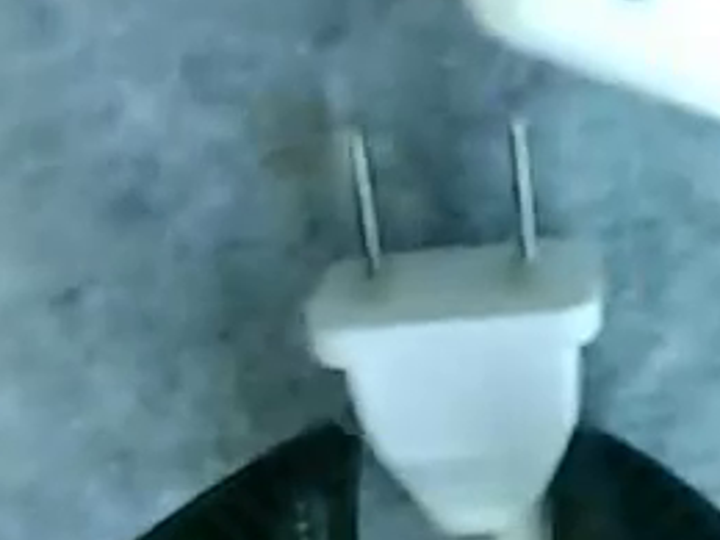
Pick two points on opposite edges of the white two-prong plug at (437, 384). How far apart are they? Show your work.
True span ≈ 2.2 cm
Edges: (329, 367), (578, 407)
Span in the image = √((578 − 329)² + (407 − 367)²) = 252 px
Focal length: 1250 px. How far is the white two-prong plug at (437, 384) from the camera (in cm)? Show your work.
Distance from the camera = focal length × true span ÷ span in the image = 1250 × 2.2 ÷ 252 = 10.9 cm
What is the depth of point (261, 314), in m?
0.112
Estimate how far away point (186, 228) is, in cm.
10.8
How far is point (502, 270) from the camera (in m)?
0.108
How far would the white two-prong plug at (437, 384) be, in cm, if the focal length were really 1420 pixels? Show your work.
Distance from the camera = focal length × true span ÷ span in the image = 1420 × 2.2 ÷ 252 = 12.4 cm
